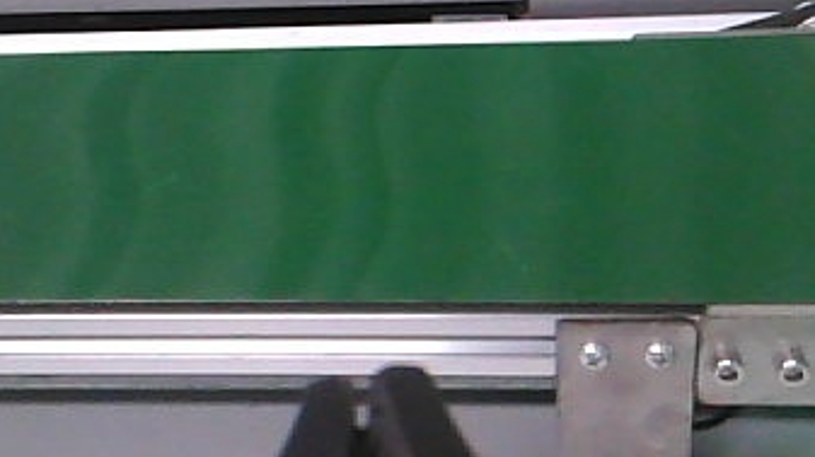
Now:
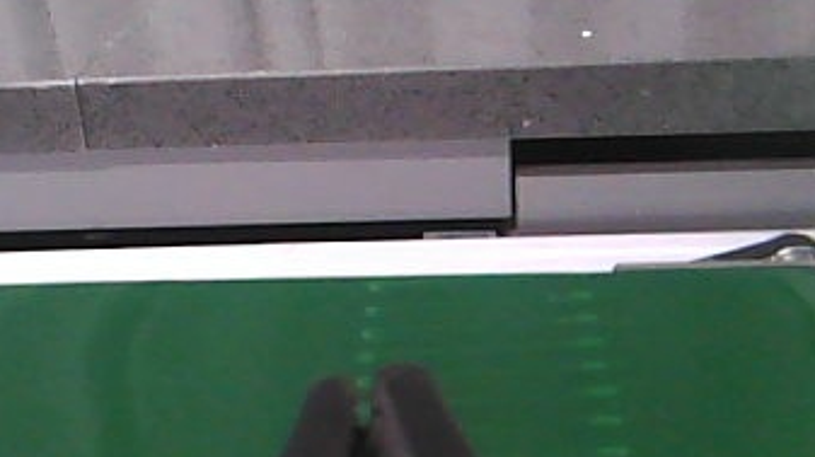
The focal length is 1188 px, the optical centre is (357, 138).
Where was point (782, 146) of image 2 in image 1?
out of view
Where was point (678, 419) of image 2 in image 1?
[696, 180]
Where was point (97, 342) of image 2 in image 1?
[97, 109]
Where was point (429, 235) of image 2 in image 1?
[438, 19]
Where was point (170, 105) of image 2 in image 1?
out of view
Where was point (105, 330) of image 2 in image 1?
[104, 97]
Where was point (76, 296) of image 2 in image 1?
[74, 65]
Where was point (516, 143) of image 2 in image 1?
out of view
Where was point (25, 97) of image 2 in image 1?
out of view
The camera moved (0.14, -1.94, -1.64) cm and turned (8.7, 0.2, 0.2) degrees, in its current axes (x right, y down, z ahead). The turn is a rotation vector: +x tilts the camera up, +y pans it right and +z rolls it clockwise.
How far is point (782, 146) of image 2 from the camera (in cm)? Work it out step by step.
In image 1: out of view, so can't triangulate
Estimated depth ≈ 61.1 cm
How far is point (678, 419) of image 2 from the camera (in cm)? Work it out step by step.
In image 1: (696, 180)
Lens distortion: small
With the camera's turn undone = (696, 180) rotated by (-8.7, -0.2, -0.2) degrees = (698, 362)
Parallax in y = 362 - 419 = -57 px
Pixels from centre = 362 - 138 = 224 px
Depth = (focal length × move down - pixels from centre × move ahead) / parallax = (1188 × (-1.94) - 224 × (-1.64)) / (-57) = (-2304.72 - (-367.36)) / (-57) = -1937.36 / (-57) = 34.0 cm
